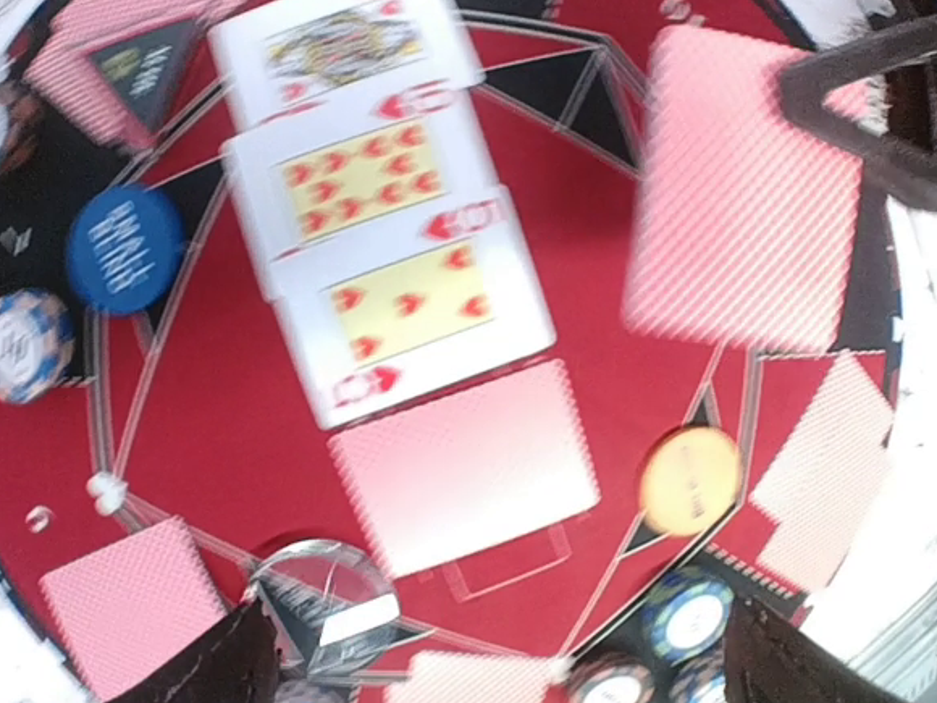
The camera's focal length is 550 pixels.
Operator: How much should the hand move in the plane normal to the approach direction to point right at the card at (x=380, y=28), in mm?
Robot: Left 44 mm, up 124 mm.
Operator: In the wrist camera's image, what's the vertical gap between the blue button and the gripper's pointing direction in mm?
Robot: Up 53 mm.
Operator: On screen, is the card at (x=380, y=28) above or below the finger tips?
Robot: Above.
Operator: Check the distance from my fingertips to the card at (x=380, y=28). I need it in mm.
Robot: 200 mm.
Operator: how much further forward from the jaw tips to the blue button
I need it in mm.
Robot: 105 mm.
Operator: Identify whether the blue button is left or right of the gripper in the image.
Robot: Left.
